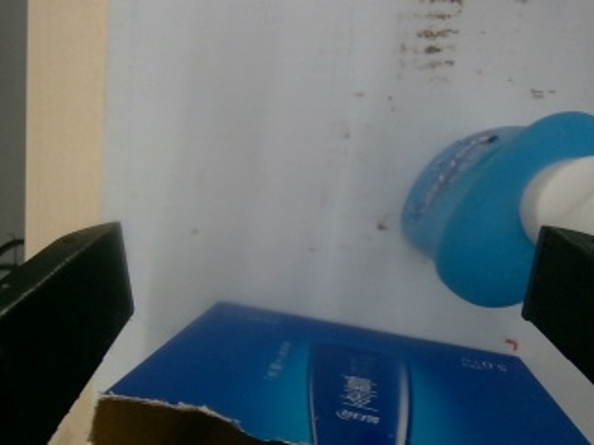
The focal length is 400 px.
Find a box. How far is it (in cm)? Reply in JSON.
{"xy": [281, 377], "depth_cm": 23.3}
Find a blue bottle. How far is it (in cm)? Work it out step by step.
Position in the image: (461, 227)
Edge pixels: (440, 275), (572, 113)
Size in pixels = √((572 - 440)² + (275 - 113)²) = 209 px
Actual size ≈ 7.8 cm
Depth = focal length × actual size / size in pixels = 400 × 7.8 / 209 = 14.9 cm
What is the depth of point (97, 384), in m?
0.384
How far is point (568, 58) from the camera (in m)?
0.279
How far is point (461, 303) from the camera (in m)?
0.312
